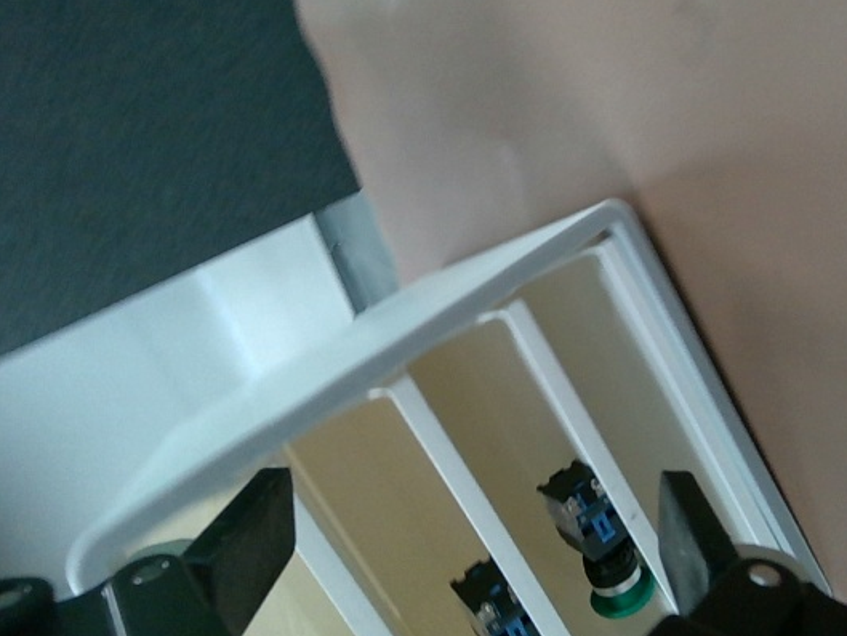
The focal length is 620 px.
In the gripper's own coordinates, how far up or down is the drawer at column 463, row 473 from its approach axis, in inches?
You'd move 1.7in down.
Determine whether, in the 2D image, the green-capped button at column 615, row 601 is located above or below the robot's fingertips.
The green-capped button at column 615, row 601 appears below the robot's fingertips in the 2D image.
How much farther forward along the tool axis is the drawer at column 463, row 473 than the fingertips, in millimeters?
120mm ahead.
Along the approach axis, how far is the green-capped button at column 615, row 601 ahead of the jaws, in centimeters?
Around 16.2cm forward.
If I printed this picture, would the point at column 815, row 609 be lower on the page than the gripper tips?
Yes.
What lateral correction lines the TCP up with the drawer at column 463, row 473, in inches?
From here, 0.6in to the left.
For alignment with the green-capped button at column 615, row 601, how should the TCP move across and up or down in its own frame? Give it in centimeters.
Move 6.5cm to the right and 13.4cm down.
